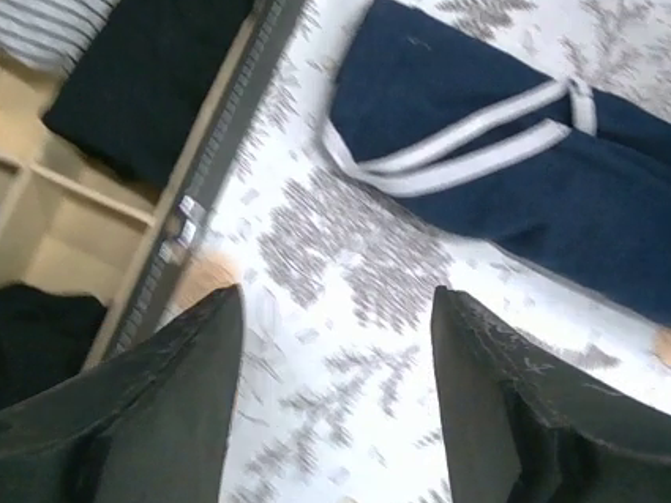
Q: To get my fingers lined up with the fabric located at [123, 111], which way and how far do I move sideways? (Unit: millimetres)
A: 81 to the left
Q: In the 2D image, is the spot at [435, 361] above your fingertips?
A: no
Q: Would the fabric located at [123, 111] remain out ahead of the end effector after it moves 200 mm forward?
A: no
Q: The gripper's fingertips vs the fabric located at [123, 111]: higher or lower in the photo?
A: lower
